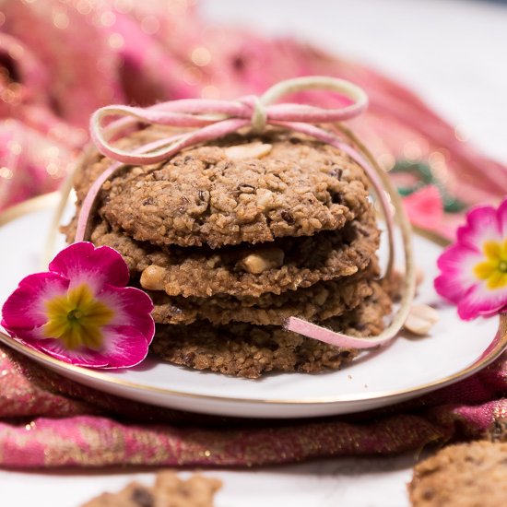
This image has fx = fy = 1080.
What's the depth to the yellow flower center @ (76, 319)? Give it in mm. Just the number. 247
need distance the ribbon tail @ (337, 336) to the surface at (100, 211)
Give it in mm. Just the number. 63
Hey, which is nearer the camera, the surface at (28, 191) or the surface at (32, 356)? surface at (32, 356)
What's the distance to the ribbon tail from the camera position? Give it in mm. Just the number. 246
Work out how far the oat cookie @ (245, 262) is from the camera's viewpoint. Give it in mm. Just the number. 239
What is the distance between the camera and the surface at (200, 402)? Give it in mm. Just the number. 229
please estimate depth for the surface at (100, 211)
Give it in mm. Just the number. 256
